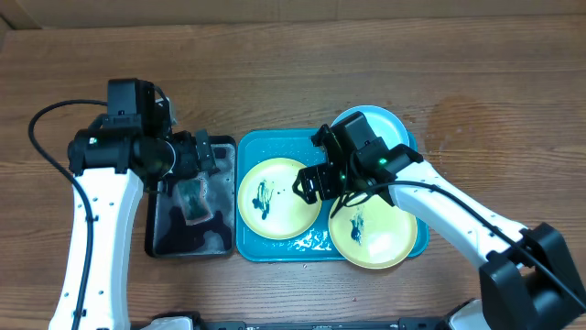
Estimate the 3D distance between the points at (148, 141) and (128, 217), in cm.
10.0
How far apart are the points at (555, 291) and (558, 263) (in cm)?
3.7
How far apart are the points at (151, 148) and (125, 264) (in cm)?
14.6
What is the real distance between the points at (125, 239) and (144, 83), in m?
0.219
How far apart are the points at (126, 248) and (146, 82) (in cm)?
23.0
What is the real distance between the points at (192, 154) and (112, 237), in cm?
23.8
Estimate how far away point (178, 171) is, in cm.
65.2
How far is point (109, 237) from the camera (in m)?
0.431
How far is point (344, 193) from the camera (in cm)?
76.2
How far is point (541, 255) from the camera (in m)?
0.467
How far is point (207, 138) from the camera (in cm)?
67.6
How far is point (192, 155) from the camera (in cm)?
65.0
